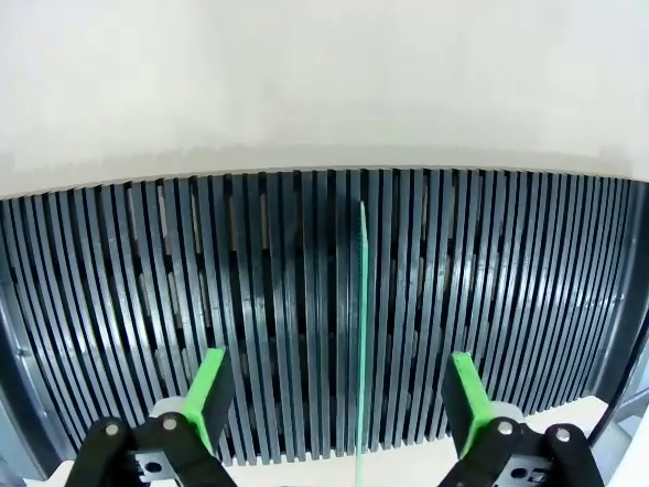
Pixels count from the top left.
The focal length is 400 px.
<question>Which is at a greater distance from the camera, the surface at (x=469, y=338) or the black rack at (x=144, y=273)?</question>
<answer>The surface at (x=469, y=338)</answer>
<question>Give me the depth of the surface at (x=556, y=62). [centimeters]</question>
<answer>Roughly 20.2 centimeters</answer>
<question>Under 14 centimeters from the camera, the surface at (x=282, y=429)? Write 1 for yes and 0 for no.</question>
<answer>0</answer>
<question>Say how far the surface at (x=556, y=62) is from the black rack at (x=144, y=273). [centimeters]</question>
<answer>Roughly 27.0 centimeters</answer>
